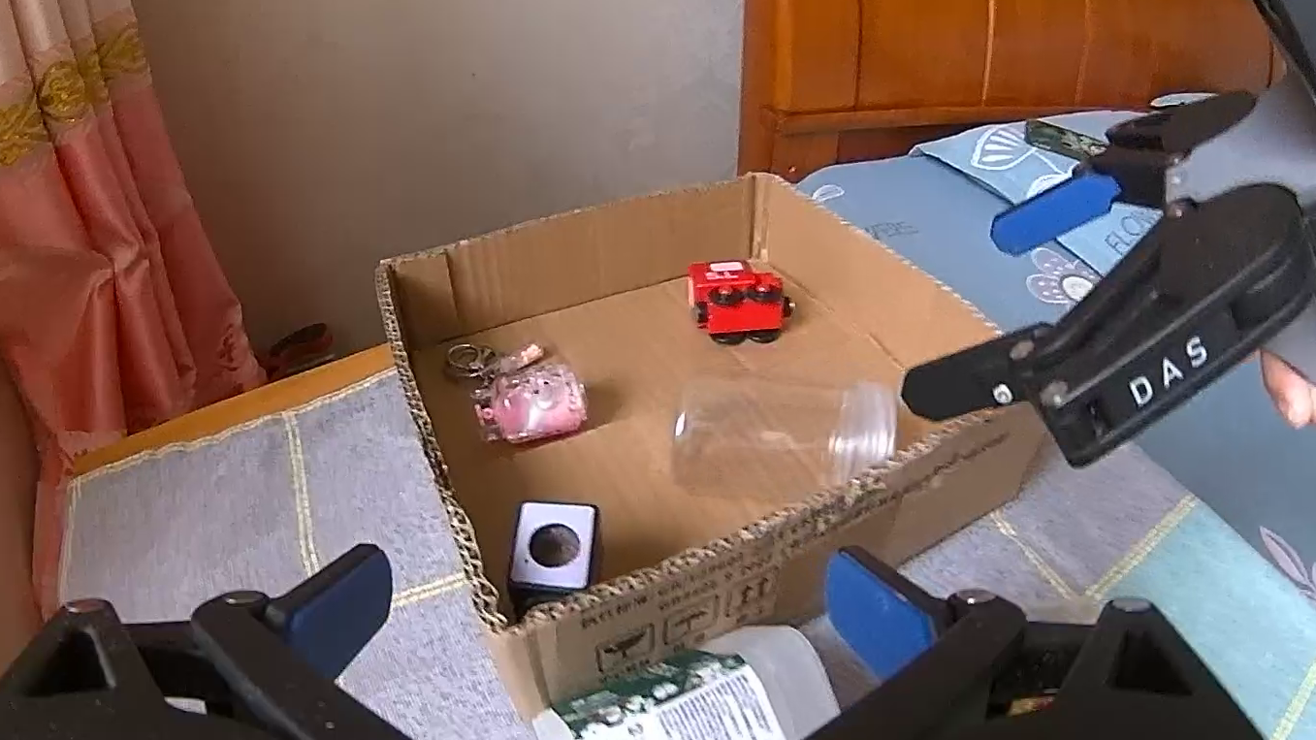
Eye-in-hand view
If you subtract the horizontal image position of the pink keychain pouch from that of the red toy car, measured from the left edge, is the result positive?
yes
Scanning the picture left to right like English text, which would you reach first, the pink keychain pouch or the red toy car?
the pink keychain pouch
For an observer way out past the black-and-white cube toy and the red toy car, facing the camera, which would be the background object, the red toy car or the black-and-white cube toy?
the black-and-white cube toy
